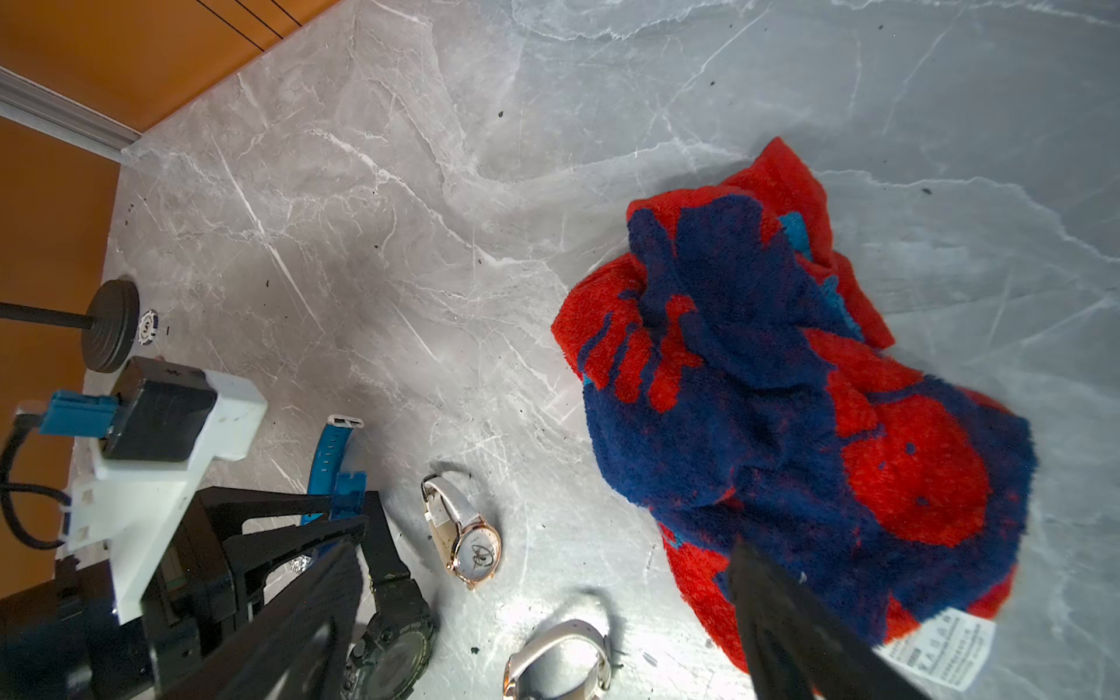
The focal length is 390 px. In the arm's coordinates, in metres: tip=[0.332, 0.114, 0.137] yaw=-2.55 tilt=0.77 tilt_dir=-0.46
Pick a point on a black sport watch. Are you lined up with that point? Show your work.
Black sport watch: at (395, 643)
Where the gripper would land, going straight down: (631, 504)
Error right in the picture ≈ -0.143 m
Error up in the picture ≈ -0.086 m
Picture right, in the arm's axes = (cos(yaw), sin(yaw)) = (cos(-2.55), sin(-2.55)) = (-0.830, -0.558)
Picture up, in the arm's axes = (-sin(yaw), cos(yaw)) = (0.558, -0.830)
Move = error right · picture right + error up · picture up = -0.143 · (-0.830, -0.558) + (-0.086) · (0.558, -0.830) = (0.071, 0.151) m
New position = tip + move = (0.332, 0.114) + (0.071, 0.151) = (0.403, 0.265) m
Distance to move = √(0.071² + 0.151²) = 0.167 m
Lined up (within 0.02 m)? 0.167 ≥ 0.02, so no
